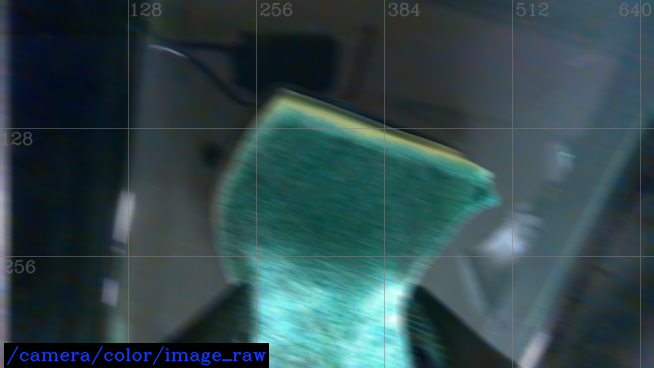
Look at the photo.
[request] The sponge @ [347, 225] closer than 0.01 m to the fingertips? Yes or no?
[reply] no
